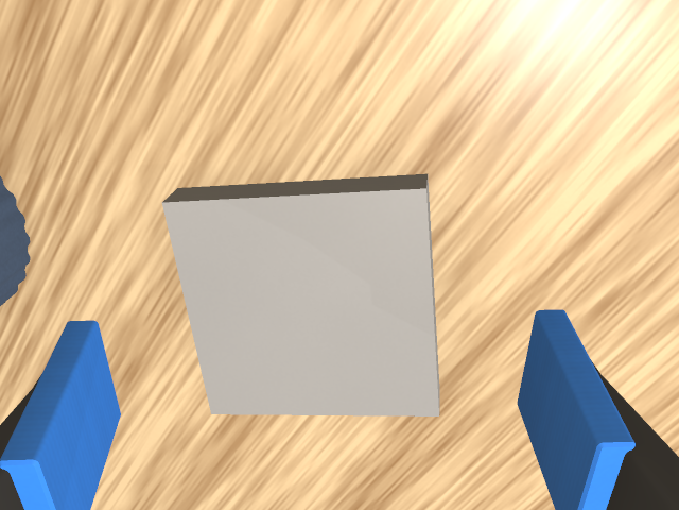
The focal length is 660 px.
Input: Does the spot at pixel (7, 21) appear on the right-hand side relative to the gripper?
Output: no
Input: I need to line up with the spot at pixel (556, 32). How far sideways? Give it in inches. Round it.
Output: About 2 inches right.
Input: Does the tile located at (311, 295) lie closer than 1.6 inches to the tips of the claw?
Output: yes
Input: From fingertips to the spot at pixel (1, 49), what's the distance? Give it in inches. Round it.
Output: About 4 inches straight-line.
